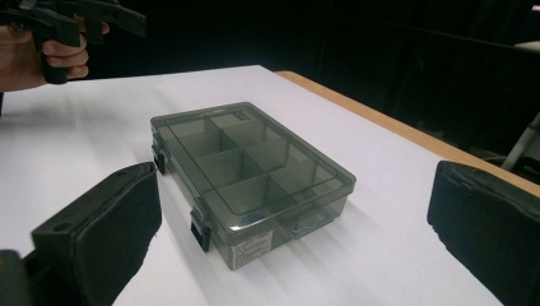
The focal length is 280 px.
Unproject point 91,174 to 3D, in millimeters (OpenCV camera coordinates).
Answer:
(-189, 21, 293)

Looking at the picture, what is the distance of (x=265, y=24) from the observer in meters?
1.053

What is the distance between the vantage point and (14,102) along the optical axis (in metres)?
0.411

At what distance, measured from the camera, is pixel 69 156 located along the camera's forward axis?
314 mm

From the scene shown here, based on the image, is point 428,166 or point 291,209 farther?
point 428,166

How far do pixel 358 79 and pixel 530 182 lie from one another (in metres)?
1.264

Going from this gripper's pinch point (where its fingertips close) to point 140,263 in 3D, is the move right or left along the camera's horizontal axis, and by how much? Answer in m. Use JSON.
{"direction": "left", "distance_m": 0.045}

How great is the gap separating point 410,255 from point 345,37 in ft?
4.747

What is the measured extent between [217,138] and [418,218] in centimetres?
23.2

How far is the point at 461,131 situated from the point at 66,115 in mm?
2111

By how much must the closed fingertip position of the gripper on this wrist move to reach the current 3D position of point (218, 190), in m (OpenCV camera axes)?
(-0.050, 0.021, 0.110)

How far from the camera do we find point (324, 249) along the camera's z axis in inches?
9.43

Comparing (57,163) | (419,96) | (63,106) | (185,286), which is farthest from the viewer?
(419,96)

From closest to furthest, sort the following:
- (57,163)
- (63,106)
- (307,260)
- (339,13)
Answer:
(307,260)
(57,163)
(63,106)
(339,13)

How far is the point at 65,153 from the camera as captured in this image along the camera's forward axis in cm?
31.8

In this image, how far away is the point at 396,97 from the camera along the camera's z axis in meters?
1.500

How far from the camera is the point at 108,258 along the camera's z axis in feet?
0.205

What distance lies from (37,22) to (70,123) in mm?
138

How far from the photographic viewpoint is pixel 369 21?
1.213 metres

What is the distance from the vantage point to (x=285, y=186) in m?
0.246

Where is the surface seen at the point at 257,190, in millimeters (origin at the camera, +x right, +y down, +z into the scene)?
(-9, 31, 233)

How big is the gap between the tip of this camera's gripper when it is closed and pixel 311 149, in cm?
18.7

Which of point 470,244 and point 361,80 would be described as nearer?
point 470,244

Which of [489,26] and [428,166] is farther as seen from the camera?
[489,26]

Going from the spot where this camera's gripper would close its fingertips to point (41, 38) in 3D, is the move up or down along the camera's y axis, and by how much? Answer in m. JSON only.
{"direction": "up", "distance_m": 0.138}

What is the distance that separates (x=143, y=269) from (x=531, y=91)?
204.6 centimetres

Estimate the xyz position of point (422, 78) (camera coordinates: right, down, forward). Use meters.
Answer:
(0.882, -0.434, 1.581)
